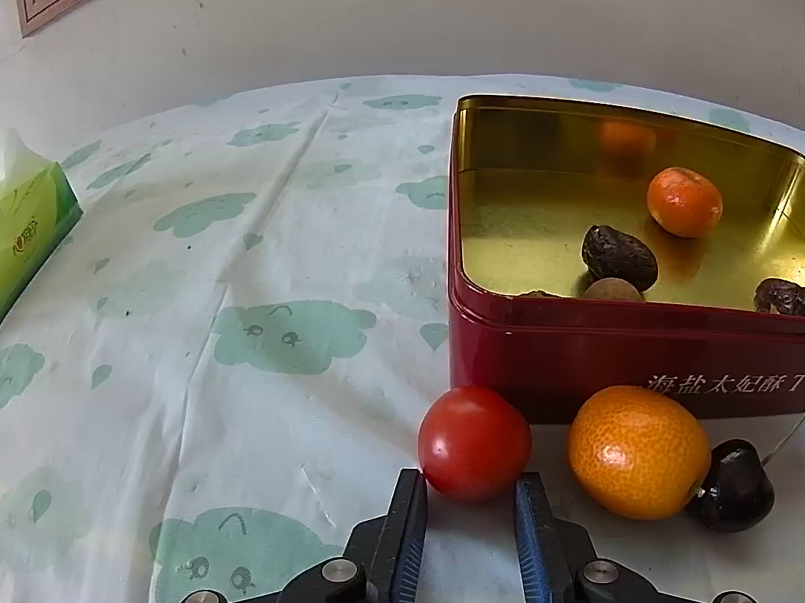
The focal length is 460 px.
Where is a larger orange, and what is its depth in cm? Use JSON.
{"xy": [640, 454], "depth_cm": 10.8}
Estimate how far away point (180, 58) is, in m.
0.43
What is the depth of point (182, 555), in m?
0.11
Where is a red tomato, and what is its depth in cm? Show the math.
Location: (475, 440)
Endpoints: (437, 490), (505, 400)
Size in the image = sqrt((505 - 437)^2 + (490 - 400)^2) = 113 px
Actual size: about 3.0 cm
Depth = focal length * actual size / size in the image = 460 * 3.0 / 113 = 12.2 cm
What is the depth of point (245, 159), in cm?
27.9
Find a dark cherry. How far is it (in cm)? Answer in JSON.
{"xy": [734, 501], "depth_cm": 11.1}
